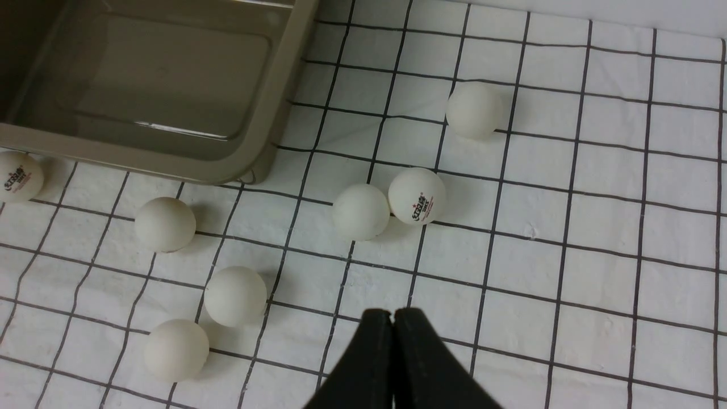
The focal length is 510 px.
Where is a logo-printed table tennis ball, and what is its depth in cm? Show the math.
Location: (417, 200)
Endpoints: (388, 196), (445, 196)
Apparent size = 445 - 388 = 57 px
True size ≈ 3.7 cm
Depth = focal length * true size / apparent size = 510 * 3.7 / 57 = 33.1 cm
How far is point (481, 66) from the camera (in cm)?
40.4
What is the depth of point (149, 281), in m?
0.377
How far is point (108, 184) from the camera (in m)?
0.408
